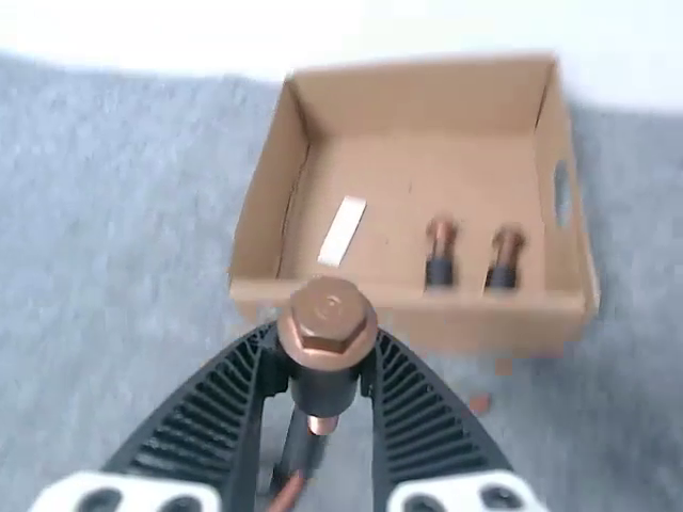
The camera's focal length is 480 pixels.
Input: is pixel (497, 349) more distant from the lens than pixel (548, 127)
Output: No
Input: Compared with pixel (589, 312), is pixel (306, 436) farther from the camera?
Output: Yes
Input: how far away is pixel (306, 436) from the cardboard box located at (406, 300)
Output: Approx. 9.7 centimeters
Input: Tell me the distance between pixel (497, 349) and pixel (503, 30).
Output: Approx. 24.5 centimeters
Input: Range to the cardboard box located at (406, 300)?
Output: Approx. 24.6 centimeters
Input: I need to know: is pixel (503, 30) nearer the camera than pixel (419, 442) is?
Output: No
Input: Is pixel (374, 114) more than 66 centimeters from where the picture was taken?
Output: No
